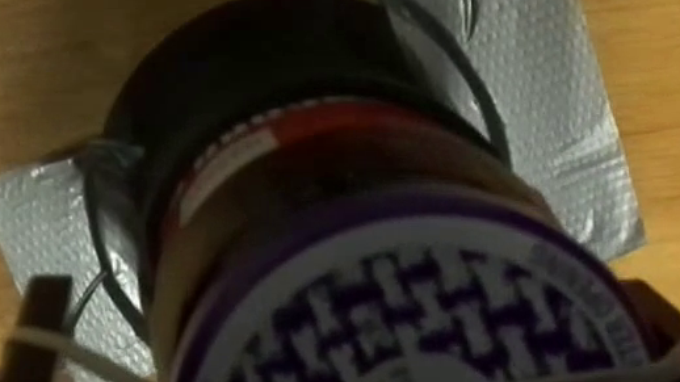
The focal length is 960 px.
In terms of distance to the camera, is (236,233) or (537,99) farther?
(537,99)

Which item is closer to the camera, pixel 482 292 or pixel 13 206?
pixel 482 292

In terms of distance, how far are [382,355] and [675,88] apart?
0.17m

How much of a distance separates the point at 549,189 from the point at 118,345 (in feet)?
0.41

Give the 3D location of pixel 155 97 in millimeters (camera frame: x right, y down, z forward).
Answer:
(-47, -24, 241)

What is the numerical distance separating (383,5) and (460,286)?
5.20 inches

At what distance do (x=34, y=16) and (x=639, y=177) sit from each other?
0.17 m

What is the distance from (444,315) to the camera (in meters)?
0.14

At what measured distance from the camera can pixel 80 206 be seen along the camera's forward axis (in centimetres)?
25.4

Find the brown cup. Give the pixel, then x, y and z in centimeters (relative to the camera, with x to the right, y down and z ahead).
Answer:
(423,313), at (1.1, 1.7, 13.6)

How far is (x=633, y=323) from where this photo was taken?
14.3 cm

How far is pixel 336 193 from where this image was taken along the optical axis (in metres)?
0.14

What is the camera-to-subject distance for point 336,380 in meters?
0.14

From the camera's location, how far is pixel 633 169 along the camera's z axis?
0.28 m

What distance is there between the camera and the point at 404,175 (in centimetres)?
14.6

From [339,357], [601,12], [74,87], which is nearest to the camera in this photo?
[339,357]

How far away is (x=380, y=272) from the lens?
134 millimetres

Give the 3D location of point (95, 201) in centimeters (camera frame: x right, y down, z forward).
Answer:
(-6.6, 0.3, 25.2)
